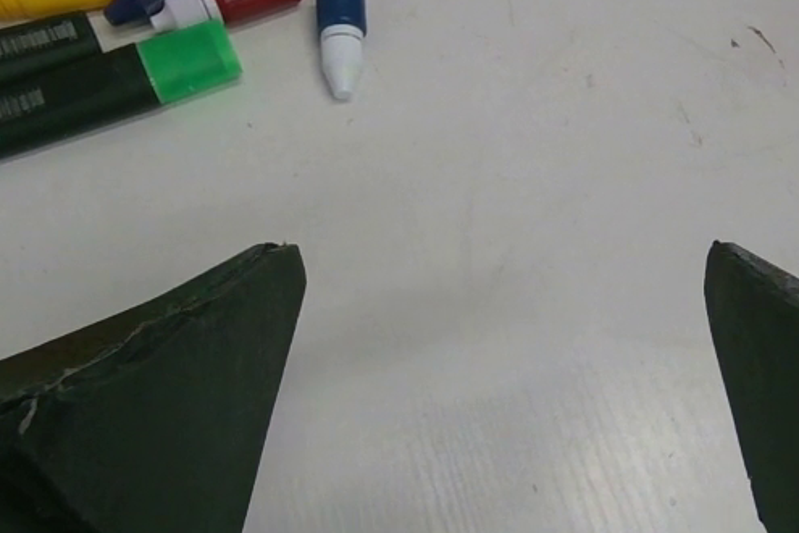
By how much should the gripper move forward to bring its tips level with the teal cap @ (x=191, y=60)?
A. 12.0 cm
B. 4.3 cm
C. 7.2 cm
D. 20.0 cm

A.

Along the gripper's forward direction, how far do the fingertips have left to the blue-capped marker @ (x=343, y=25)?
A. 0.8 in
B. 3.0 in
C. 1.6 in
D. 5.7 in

D.

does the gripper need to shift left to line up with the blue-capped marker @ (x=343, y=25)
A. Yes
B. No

A.

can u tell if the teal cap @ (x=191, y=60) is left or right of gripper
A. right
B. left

B.

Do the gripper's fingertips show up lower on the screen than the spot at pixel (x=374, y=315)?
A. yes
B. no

B.

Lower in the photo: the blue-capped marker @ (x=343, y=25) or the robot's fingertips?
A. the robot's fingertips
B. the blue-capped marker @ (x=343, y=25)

A.

